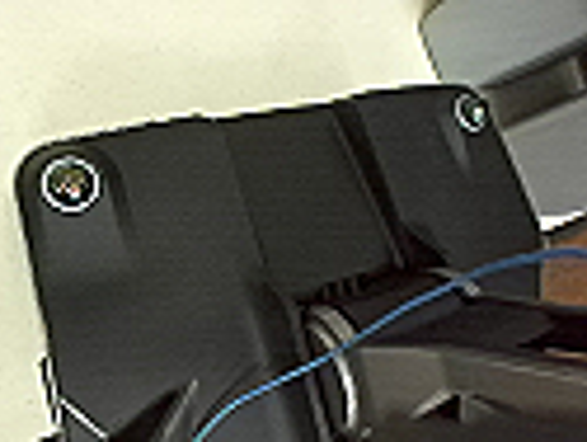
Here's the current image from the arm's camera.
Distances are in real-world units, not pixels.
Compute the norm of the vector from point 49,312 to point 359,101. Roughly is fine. I'd say 44 centimeters.
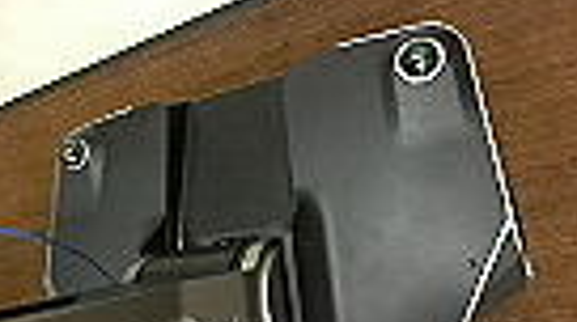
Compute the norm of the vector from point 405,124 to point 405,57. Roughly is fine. I'd say 8 centimeters.
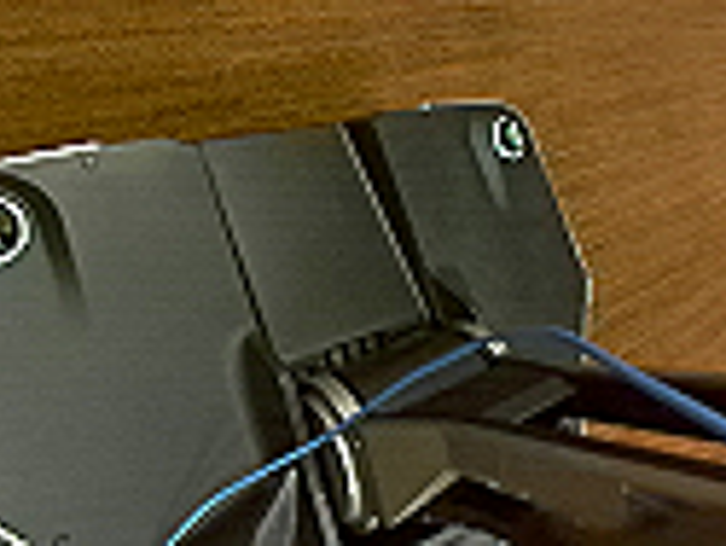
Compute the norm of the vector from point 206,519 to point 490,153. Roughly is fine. I'd say 48 centimeters.
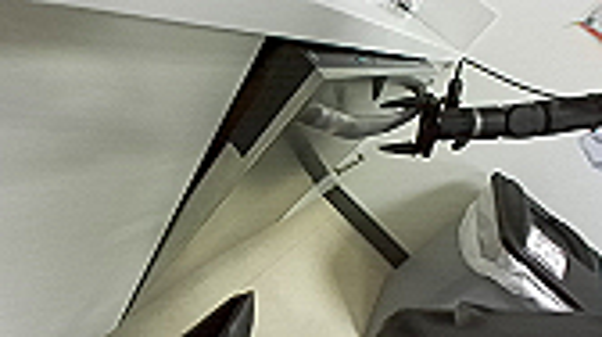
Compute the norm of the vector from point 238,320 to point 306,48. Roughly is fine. I'd say 29 centimeters.
